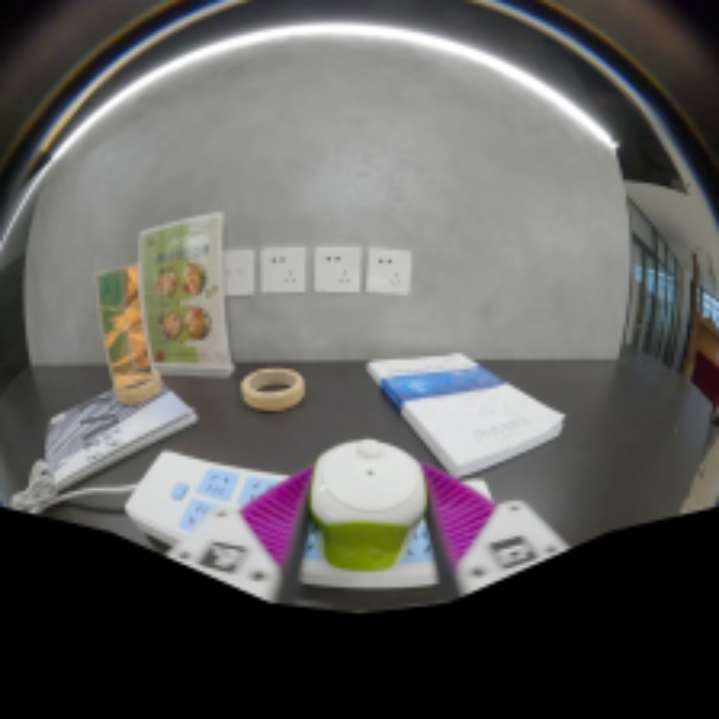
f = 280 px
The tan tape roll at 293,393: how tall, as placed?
about 28mm

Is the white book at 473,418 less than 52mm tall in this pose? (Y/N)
Y

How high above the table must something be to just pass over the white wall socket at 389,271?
about 229mm

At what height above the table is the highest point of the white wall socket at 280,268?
about 227mm

